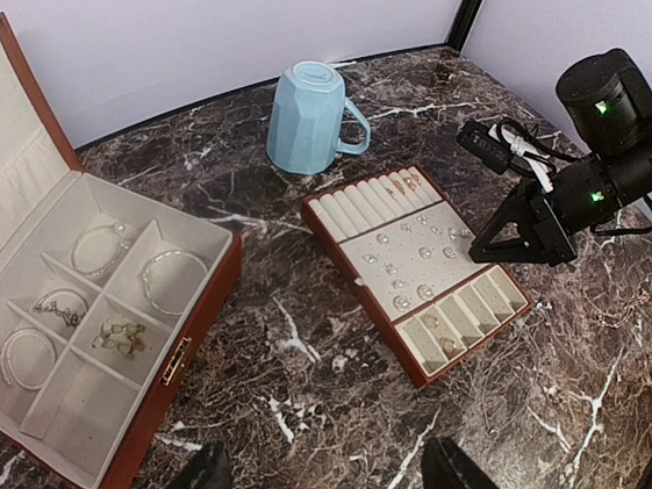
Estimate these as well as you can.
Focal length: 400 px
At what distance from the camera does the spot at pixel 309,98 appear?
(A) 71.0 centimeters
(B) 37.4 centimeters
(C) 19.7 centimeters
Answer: (B)
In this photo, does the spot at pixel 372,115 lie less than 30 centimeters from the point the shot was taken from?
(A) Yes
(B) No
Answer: (B)
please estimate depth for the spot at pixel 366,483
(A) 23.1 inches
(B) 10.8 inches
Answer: (B)
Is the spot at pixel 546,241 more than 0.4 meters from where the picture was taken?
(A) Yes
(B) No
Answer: (B)
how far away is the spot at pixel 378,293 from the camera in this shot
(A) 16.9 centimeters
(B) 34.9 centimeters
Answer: (B)
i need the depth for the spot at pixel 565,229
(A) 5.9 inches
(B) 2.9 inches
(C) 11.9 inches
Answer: (C)
